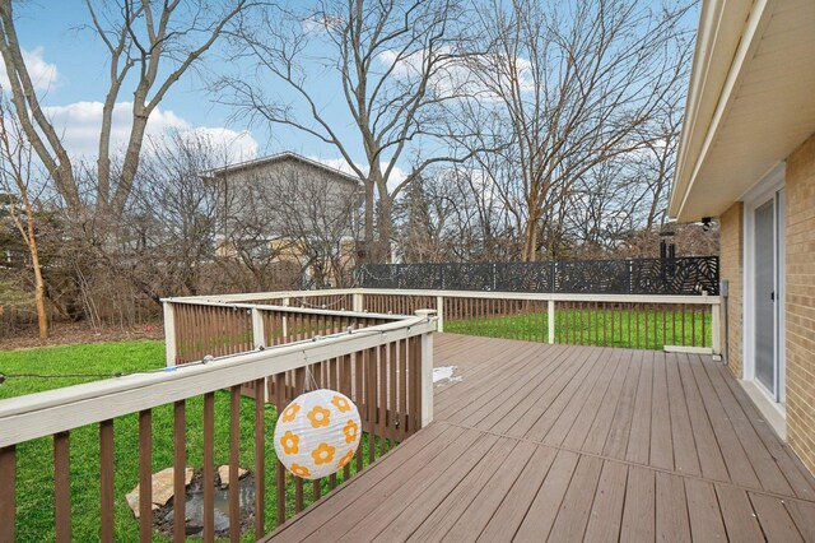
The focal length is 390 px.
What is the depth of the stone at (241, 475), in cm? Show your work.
Opposite edges: (217, 473), (249, 473)
True size ≈ 26.1 cm
Size in pixels = 249 - 217 = 32 px
Distance = focal length × true size / size in pixels = 390 × 26.1 / 32 = 318.1 cm
